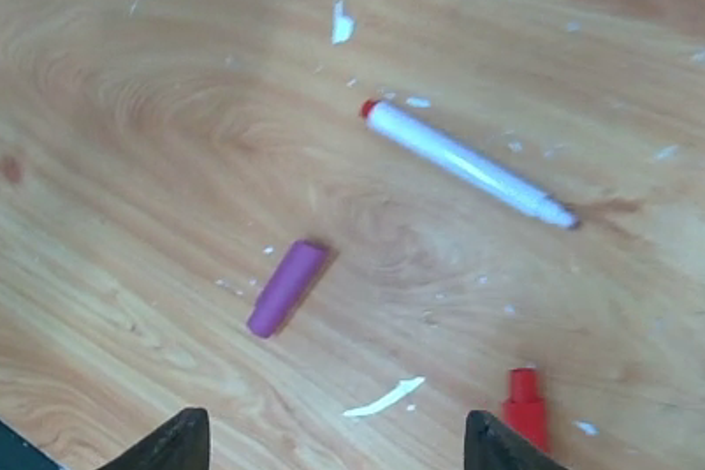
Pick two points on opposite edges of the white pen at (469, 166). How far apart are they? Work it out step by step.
Actual span ≈ 8.3 cm
Opposite edges: (363, 106), (575, 226)
Span in pixels = √((575 − 363)² + (226 − 106)²) = 244 px
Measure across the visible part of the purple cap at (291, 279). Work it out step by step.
Actual span ≈ 4.1 cm
Opposite edges: (257, 333), (314, 245)
Span in pixels = √((314 − 257)² + (333 − 245)²) = 105 px
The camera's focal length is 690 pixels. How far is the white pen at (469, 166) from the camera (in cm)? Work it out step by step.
Depth = focal length × actual span ÷ span in pixels = 690 × 8.3 ÷ 244 = 23.5 cm
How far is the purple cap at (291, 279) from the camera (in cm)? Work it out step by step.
Depth = focal length × actual span ÷ span in pixels = 690 × 4.1 ÷ 105 = 26.9 cm
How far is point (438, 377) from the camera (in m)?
0.245
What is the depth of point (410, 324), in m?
0.248
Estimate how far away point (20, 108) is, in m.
0.313
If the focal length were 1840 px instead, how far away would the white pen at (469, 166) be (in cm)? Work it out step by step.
Depth = focal length × actual span ÷ span in pixels = 1840 × 8.3 ÷ 244 = 62.6 cm
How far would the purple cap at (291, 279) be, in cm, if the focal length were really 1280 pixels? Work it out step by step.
Depth = focal length × actual span ÷ span in pixels = 1280 × 4.1 ÷ 105 = 50.0 cm
